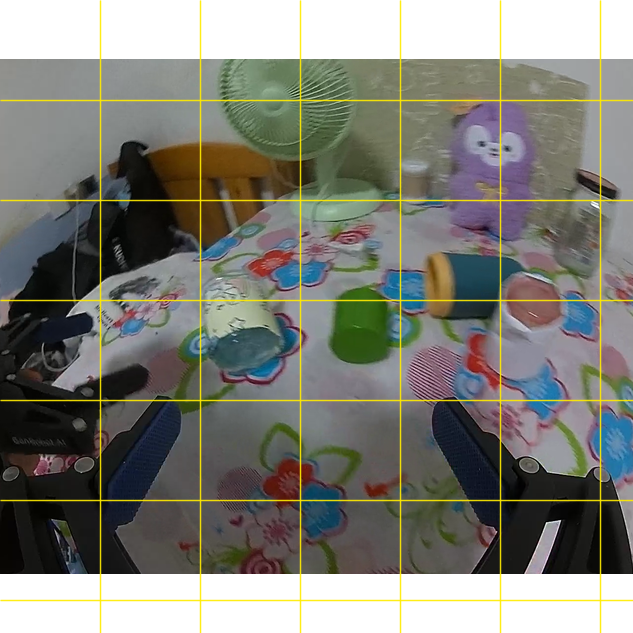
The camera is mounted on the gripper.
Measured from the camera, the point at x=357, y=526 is 16.9 centimeters away.
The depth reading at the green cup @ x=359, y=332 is 24.2 centimeters.
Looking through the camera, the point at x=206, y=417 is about 24.7 centimeters away.
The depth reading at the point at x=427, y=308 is 30.8 centimeters.
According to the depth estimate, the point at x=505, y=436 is 19.5 centimeters from the camera.
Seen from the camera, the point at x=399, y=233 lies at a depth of 43.4 centimeters.
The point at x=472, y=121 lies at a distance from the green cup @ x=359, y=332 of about 39.0 centimeters.
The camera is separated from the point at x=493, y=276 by 26.0 centimeters.
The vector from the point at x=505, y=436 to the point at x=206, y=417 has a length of 25.4 centimeters.
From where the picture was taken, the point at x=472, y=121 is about 35.1 centimeters away.
